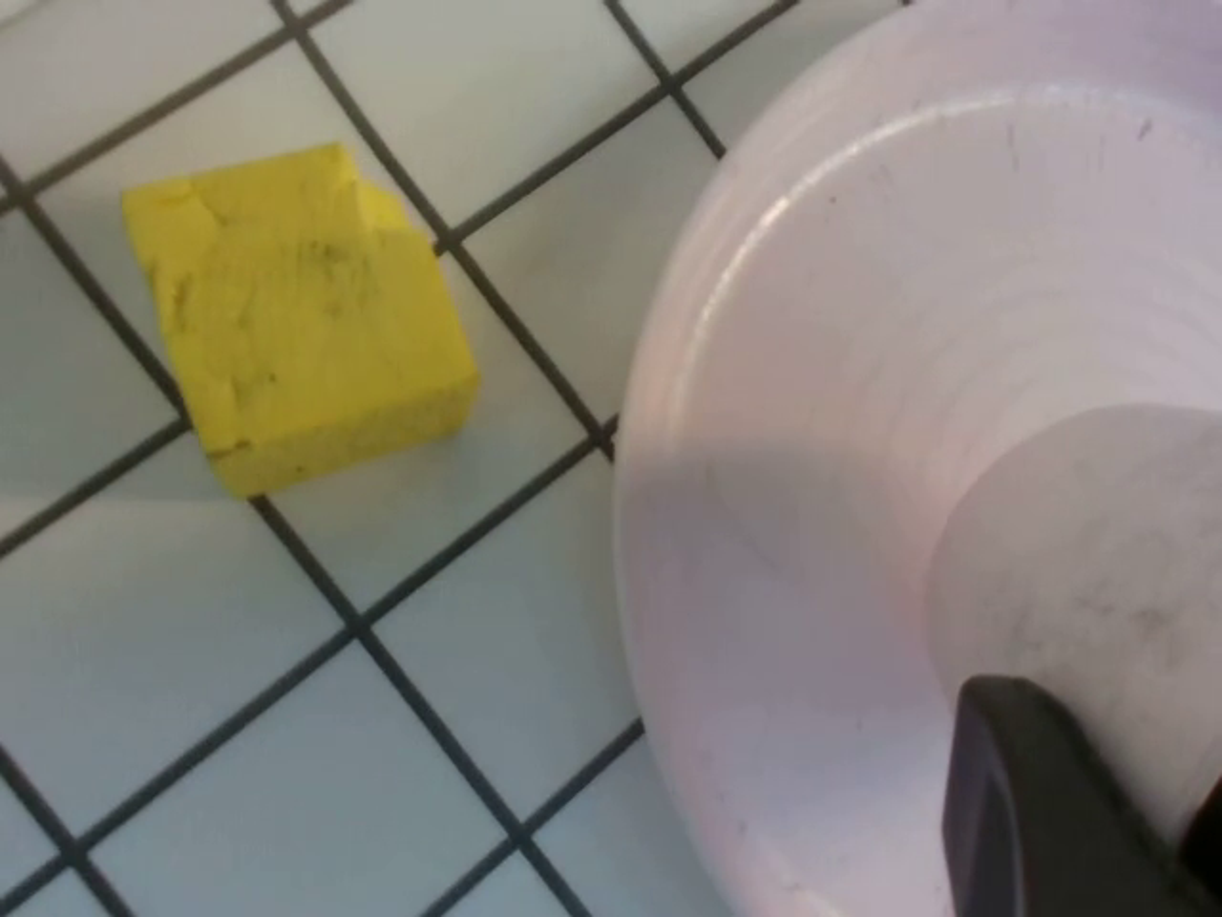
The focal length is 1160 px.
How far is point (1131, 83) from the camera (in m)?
0.213
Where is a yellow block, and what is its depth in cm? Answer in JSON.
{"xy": [296, 316], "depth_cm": 15.2}
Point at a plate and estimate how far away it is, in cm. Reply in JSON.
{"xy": [802, 383], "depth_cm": 19.3}
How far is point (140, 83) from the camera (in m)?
0.183
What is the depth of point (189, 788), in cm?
16.8
